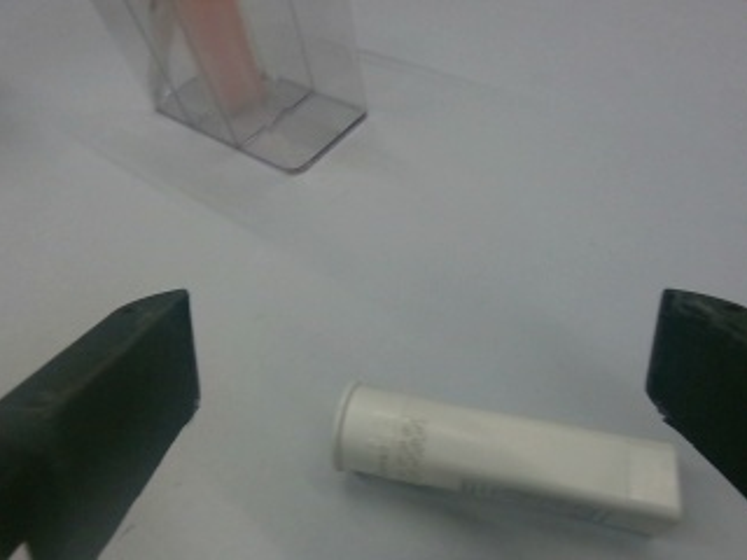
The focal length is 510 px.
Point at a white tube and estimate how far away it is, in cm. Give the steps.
Pixel: (507, 458)
Endpoints: (337, 427), (681, 493)
Apparent size = sqrt((681 - 337)^2 + (493 - 427)^2) = 350 px
True size: about 8.6 cm
Distance from the camera = focal length * true size / apparent size = 510 * 8.6 / 350 = 12.5 cm
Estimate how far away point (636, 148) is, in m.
0.222
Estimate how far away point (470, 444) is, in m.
0.132
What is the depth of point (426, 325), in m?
0.184
